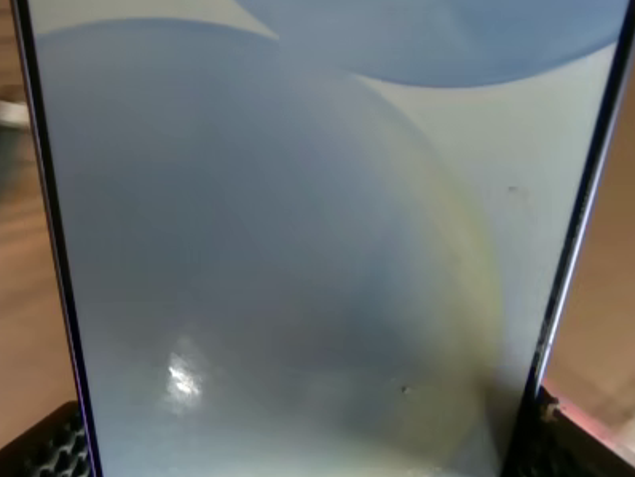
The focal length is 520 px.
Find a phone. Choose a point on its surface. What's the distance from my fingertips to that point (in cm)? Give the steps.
Where the fingertips would meet: at (275, 428), depth ≈ 9.5 cm
Phone: at (323, 118), depth ≈ 6.9 cm
Ahead = object depth - fingertip depth = 6.9 - 9.5 = -2.6 cm
Right of the fingertips ≈ 0.7 cm
Down from the fingertips ≈ -5.0 cm
Distance = √(ahead² + right² + down²) = √((-2.6)² + 0.7² + (-5.0)²) = 5.7 cm
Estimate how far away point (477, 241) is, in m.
0.08
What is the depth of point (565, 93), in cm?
6.8
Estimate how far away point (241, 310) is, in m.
0.08
